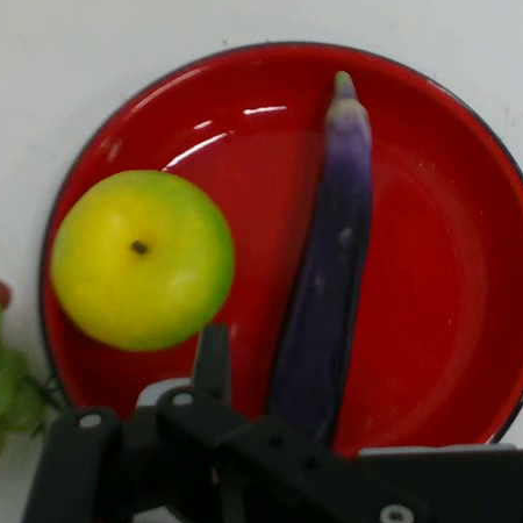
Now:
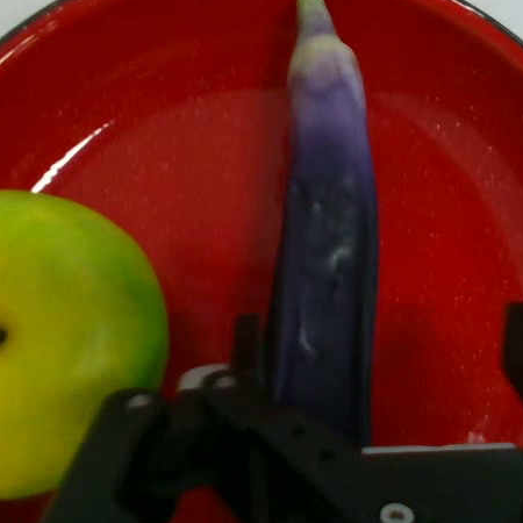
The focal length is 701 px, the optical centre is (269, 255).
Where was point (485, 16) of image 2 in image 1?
[453, 96]
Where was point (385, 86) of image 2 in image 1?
[387, 136]
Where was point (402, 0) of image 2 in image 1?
[401, 83]
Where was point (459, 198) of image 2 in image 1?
[428, 212]
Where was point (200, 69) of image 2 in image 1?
[268, 113]
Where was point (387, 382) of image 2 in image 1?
[367, 323]
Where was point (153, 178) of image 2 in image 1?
[230, 179]
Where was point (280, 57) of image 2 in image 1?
[320, 111]
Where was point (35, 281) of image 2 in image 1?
[169, 219]
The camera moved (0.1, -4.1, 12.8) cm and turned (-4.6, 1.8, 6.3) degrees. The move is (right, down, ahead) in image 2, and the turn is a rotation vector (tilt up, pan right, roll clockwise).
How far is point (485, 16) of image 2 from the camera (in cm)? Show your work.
In image 1: (453, 96)
Lens distortion: small
Corrected for the turn = (453, 96) rotated by (4.6, -1.8, -6.3) degrees = (412, 19)
Disparity in x = 412 − 485 = -73 px
Pixels from centre = 412 − 269 = 143 px
Depth = (focal length × move right − pixels from centre × move ahead) ÷ disparity = (701 × 0.1 − 143 × 12.8) ÷ (-73) = (70.1 − 1830.4) ÷ (-73) = -1760.3 ÷ (-73) = 24.1 cm
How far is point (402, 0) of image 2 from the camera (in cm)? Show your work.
In image 1: (401, 83)
Lens distortion: small
Corrected for the turn = (401, 83) rotated by (4.6, -1.8, -6.3) degrees = (358, 10)
Disparity in x = 358 − 402 = -44 px
Pixels from centre = 358 − 269 = 89 px
Depth = (focal length × move right − pixels from centre × move ahead) ÷ disparity = (701 × 0.1 − 89 × 12.8) ÷ (-44) = (70.1 − 1139.2) ÷ (-44) = -1069.1 ÷ (-44) = 24.3 cm
